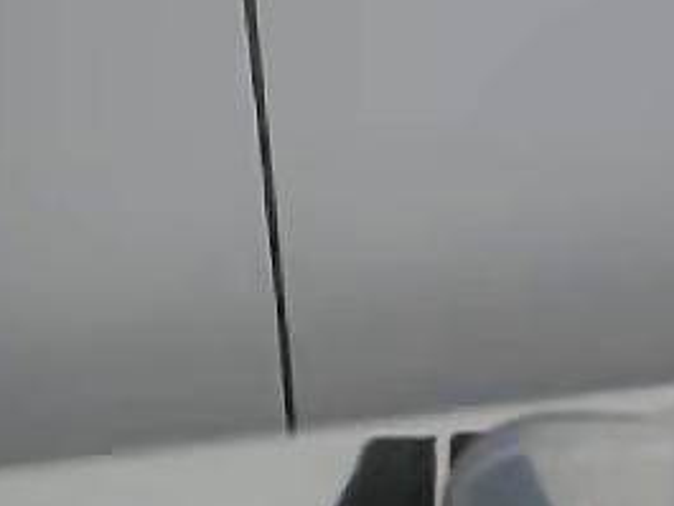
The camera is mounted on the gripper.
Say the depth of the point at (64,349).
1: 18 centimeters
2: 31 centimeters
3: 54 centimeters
3: 54 centimeters
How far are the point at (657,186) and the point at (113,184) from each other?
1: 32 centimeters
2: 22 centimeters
2: 22 centimeters
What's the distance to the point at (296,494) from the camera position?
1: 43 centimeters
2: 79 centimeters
1: 43 centimeters
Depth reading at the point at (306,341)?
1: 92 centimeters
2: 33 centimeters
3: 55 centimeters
3: 55 centimeters
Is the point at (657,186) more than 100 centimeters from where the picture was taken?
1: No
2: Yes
1: No
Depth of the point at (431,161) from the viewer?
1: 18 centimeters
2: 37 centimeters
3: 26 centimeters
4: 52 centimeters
4: 52 centimeters
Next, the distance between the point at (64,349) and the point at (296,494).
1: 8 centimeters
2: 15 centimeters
2: 15 centimeters
